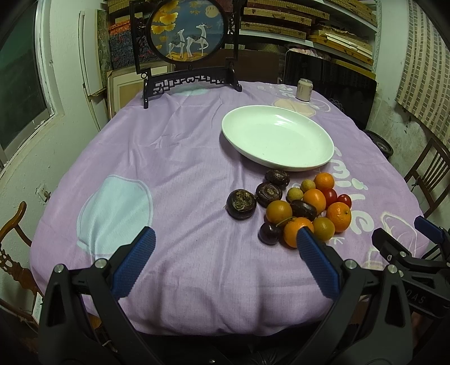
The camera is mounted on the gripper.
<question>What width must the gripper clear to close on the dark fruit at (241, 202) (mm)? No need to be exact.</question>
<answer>40 mm</answer>
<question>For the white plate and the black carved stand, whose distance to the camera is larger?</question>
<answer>the black carved stand</answer>
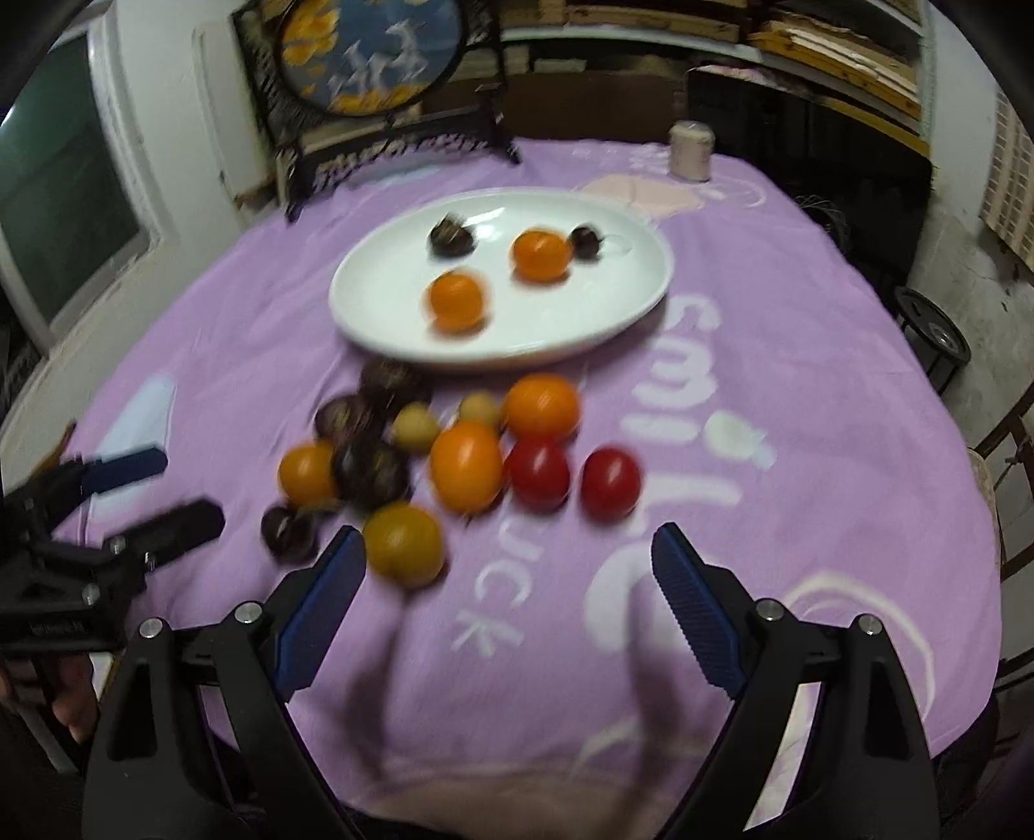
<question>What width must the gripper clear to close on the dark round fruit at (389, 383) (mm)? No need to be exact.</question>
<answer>35 mm</answer>
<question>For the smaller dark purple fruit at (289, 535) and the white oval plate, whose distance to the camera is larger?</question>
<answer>the white oval plate</answer>
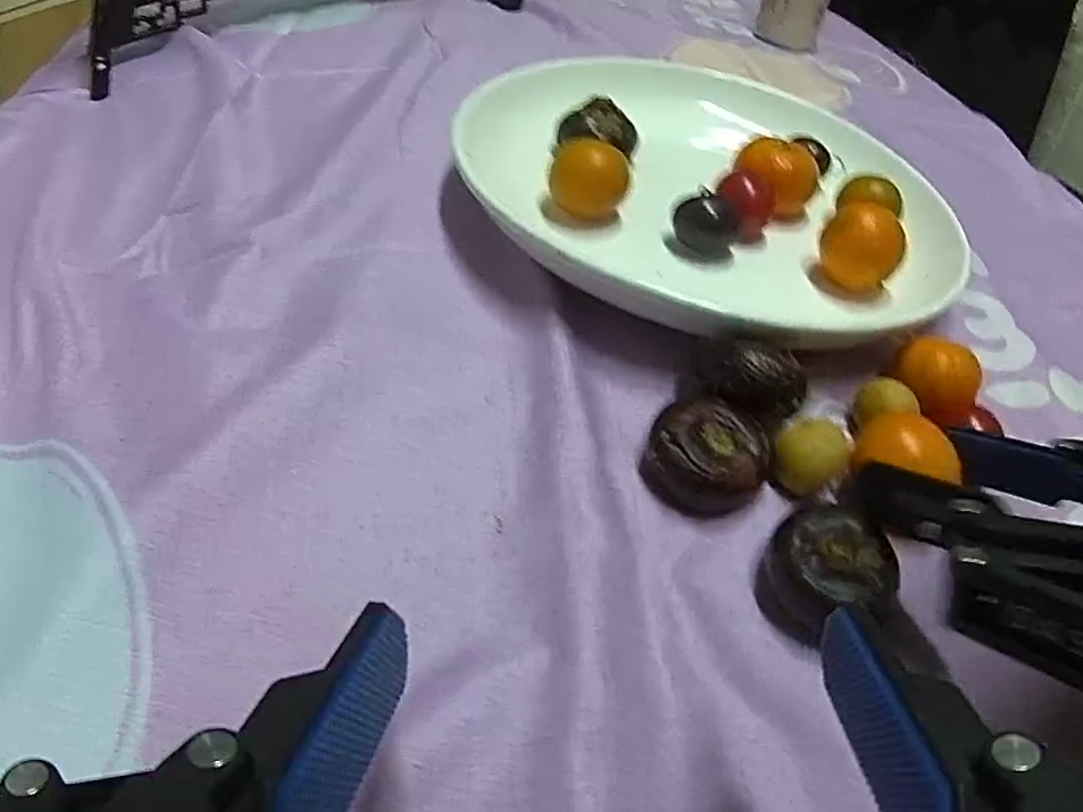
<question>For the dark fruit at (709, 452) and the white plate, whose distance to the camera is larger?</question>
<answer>the white plate</answer>
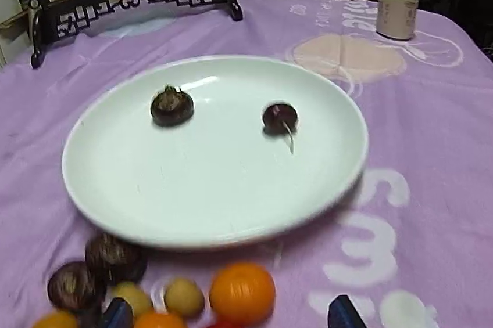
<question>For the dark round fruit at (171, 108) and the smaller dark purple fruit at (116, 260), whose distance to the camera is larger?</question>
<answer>the dark round fruit</answer>
